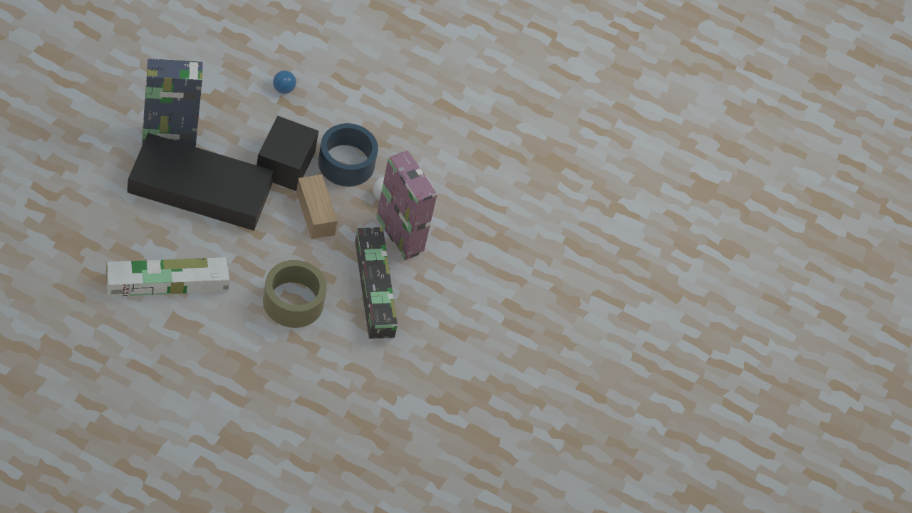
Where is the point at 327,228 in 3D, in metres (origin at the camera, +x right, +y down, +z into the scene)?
(-0.210, -0.046, 4.370)

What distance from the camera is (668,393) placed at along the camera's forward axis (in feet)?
14.14

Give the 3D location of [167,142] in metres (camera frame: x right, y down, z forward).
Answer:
(-0.475, -0.188, 4.404)

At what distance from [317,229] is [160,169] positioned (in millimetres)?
275

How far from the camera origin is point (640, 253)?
14.633 ft

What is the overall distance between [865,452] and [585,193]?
646mm

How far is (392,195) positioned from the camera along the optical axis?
14.210 feet

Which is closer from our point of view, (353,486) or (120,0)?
(353,486)

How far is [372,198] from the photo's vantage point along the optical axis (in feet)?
14.59

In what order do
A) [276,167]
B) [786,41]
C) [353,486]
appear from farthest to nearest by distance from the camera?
[786,41]
[276,167]
[353,486]

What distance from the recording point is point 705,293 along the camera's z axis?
174.47 inches

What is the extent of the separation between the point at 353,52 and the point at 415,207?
459 mm

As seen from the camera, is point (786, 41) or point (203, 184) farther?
point (786, 41)

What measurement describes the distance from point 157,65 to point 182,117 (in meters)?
0.11

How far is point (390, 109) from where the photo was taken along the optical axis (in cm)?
455.8

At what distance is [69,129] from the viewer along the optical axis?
444.0 centimetres

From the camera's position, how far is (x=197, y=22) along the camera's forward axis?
460.6 cm

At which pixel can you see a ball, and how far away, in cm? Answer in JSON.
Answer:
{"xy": [284, 82], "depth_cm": 451.4}
